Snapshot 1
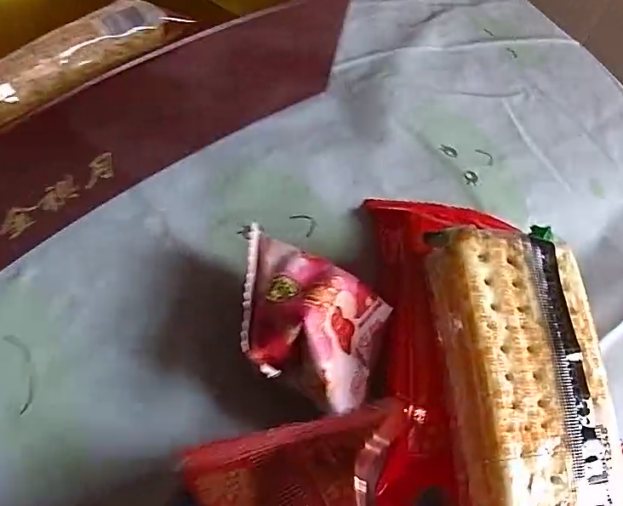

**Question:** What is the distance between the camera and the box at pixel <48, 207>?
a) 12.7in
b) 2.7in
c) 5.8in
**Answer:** c)

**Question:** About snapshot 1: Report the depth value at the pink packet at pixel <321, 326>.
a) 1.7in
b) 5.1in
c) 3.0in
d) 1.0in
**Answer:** b)

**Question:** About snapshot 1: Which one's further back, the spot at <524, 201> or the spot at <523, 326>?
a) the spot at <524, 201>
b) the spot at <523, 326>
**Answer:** a)

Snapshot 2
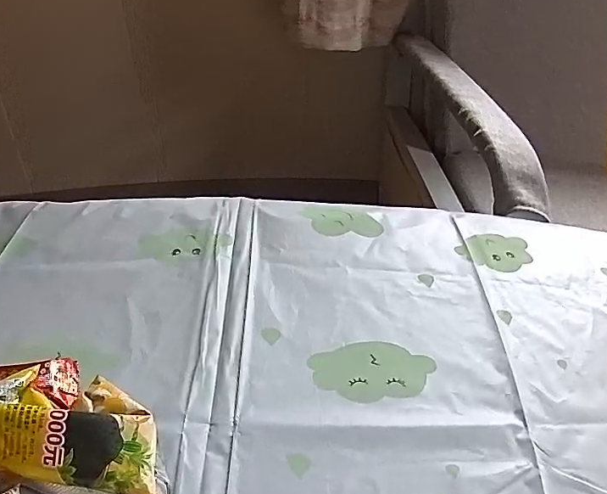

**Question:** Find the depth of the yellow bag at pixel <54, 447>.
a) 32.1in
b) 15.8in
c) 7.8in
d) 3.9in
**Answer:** c)

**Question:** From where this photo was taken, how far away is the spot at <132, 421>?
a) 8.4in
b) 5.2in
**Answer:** a)

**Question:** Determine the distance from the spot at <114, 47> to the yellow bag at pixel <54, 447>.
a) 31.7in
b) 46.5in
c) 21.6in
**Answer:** b)

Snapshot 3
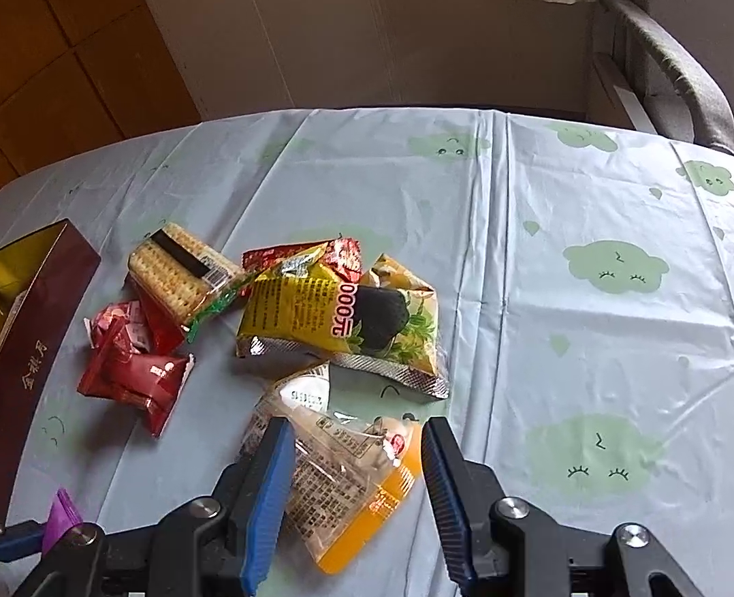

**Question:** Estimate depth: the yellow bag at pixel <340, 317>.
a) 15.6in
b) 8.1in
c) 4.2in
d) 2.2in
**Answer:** b)

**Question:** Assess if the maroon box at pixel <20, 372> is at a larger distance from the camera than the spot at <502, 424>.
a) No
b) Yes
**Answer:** b)

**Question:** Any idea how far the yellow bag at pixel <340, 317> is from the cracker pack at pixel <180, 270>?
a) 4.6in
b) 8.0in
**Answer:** a)

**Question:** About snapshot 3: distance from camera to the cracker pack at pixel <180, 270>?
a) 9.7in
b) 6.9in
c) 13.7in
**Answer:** a)

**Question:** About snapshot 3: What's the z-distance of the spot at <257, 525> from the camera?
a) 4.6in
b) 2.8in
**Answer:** b)

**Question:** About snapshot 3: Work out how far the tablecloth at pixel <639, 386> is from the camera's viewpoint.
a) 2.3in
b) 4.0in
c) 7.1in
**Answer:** c)

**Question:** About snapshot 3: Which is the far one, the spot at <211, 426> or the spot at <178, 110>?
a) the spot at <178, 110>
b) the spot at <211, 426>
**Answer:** a)

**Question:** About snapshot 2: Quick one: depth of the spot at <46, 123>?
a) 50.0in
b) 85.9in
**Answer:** a)

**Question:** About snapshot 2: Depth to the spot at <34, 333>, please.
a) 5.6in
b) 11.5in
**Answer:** b)

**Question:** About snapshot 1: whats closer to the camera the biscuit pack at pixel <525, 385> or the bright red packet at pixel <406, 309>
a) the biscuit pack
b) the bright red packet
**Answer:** a)

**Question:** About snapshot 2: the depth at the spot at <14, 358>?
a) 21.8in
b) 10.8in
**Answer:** b)

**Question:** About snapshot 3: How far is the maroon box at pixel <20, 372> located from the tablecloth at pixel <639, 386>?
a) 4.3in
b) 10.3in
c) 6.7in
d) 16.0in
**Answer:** d)

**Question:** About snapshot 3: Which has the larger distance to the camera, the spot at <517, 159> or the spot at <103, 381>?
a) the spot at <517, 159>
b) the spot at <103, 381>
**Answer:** a)

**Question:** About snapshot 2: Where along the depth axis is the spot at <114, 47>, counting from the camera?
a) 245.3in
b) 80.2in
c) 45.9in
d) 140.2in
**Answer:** c)

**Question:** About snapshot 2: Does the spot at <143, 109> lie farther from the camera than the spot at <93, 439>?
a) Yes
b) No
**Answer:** a)

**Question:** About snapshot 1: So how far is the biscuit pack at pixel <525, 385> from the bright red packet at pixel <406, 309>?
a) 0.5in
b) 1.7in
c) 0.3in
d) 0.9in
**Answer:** b)

